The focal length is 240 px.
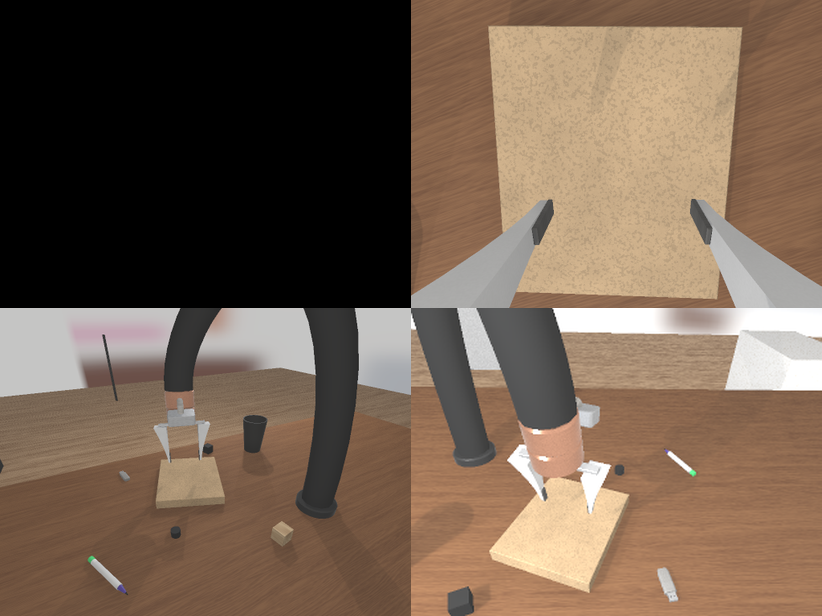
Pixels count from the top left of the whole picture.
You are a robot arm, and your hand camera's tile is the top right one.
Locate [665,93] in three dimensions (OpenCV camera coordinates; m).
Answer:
(0.033, -0.040, 0.161)

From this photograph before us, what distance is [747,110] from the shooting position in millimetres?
183

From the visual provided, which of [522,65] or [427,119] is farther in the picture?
[427,119]

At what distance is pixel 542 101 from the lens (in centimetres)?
16.6

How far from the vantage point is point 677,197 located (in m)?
0.172

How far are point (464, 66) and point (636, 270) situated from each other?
204 millimetres

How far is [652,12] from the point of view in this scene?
17.6 cm

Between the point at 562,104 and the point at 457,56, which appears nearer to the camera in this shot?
the point at 562,104

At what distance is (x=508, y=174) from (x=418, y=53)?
0.387 feet

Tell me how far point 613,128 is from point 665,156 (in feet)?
0.137

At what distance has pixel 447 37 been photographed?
7.29 inches

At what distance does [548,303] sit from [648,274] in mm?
101

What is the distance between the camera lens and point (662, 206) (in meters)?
0.173

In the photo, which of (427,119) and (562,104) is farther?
(427,119)

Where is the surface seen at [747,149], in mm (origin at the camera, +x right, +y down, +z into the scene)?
(102, -4, 187)

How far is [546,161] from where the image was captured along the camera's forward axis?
172 millimetres

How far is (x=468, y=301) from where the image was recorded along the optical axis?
0.064 metres
